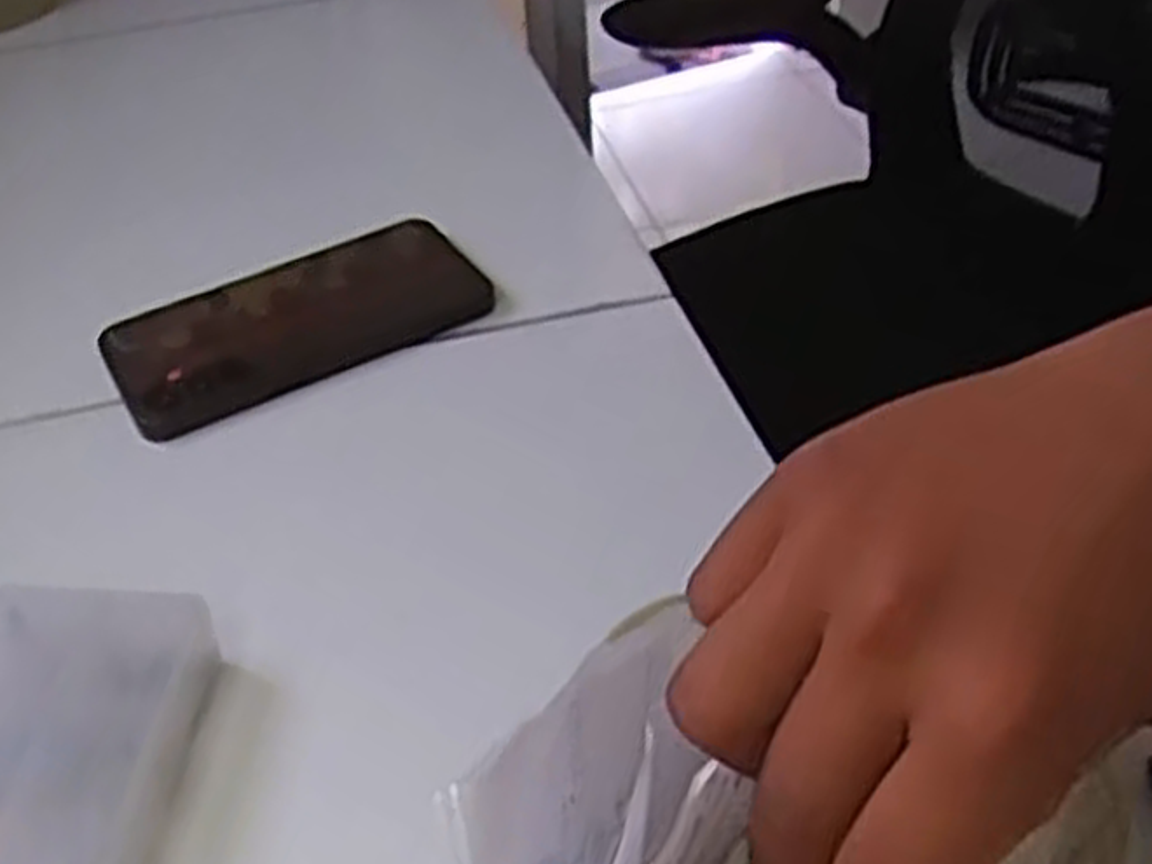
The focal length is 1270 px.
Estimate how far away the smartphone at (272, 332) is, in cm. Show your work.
Edge pixels: (116, 392), (467, 257)
Real size parallel to the image plane: about 16.8 cm
Size in pixels = sqrt((467 - 116)^2 + (392 - 257)^2) = 376 px
Distance from the camera = focal length * real size / size in pixels = 1270 * 16.8 / 376 = 56.7 cm
